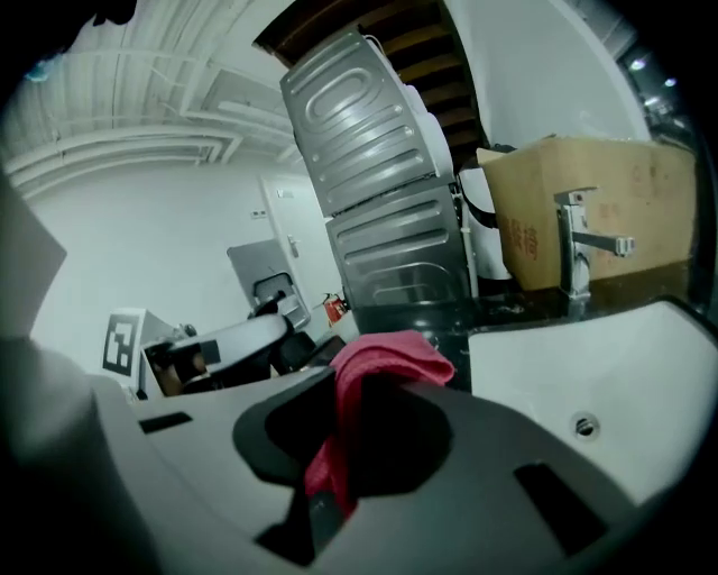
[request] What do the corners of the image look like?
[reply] Dark, with a curved black border.
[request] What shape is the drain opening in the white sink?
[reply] The drain opening is round.
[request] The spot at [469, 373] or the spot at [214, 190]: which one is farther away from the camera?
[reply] The spot at [214, 190], by depth.
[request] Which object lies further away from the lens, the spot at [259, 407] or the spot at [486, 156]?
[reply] That would be the spot at [486, 156].
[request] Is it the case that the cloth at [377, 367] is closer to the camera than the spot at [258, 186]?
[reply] yes
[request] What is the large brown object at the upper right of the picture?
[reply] It is a cardboard box.
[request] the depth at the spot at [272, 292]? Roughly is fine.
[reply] Its depth is about 177 centimeters.
